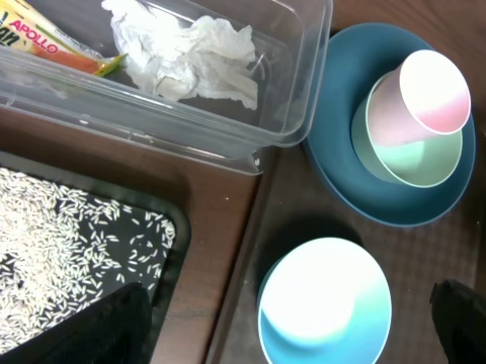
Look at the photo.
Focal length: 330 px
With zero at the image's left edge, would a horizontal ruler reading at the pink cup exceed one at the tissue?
Yes.
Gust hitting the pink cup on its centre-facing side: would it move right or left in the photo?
Right.
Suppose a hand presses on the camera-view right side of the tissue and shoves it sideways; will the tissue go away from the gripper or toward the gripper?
Away from the gripper.
